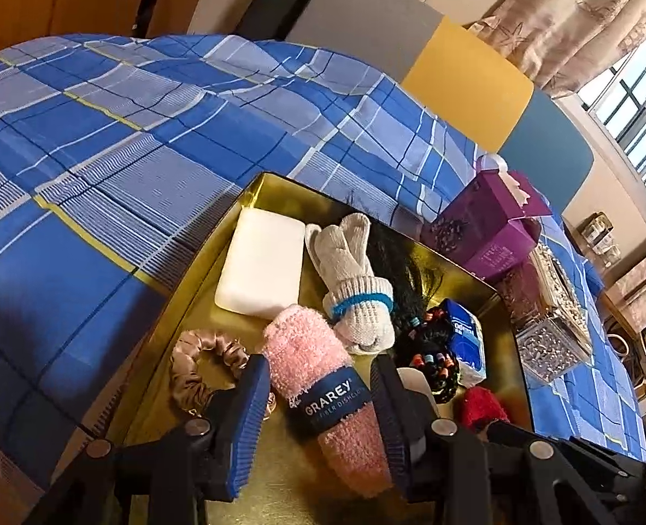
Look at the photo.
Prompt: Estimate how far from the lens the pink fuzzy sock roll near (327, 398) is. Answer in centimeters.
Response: 17.8 centimeters

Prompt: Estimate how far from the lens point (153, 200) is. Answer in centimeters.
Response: 26.7 centimeters

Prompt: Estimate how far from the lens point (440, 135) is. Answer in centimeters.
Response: 72.8 centimeters

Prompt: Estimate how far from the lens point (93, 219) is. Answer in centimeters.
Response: 22.2 centimeters

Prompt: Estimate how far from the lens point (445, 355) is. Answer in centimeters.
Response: 24.1 centimeters

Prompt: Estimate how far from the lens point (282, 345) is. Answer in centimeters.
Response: 19.1 centimeters

